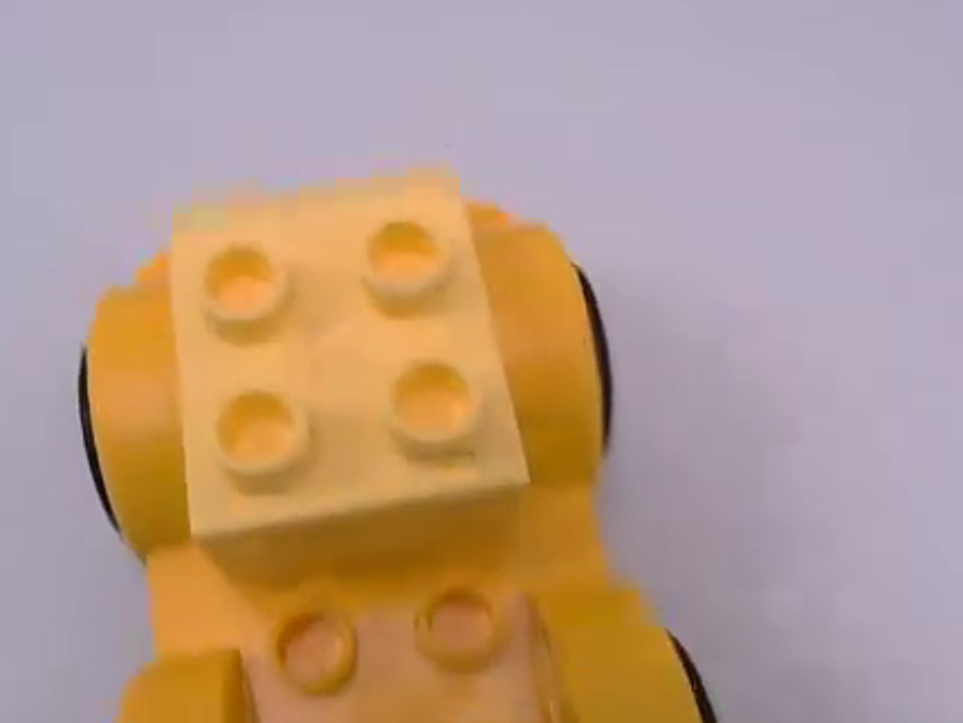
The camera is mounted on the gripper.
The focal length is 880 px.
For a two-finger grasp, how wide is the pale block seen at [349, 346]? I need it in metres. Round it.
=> 0.03 metres
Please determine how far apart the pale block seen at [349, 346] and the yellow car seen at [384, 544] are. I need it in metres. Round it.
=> 0.02 metres
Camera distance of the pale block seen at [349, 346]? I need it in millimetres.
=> 89 millimetres
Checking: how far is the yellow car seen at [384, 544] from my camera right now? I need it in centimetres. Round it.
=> 9 centimetres
